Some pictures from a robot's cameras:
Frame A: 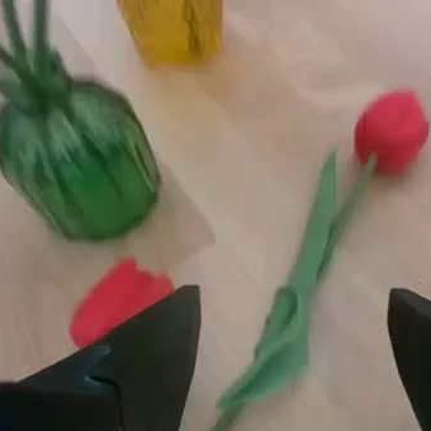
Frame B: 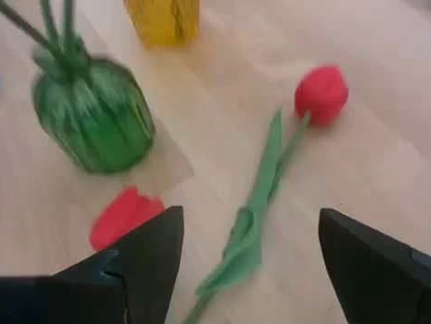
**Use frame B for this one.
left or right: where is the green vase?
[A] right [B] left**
B

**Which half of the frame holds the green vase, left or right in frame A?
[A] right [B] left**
B

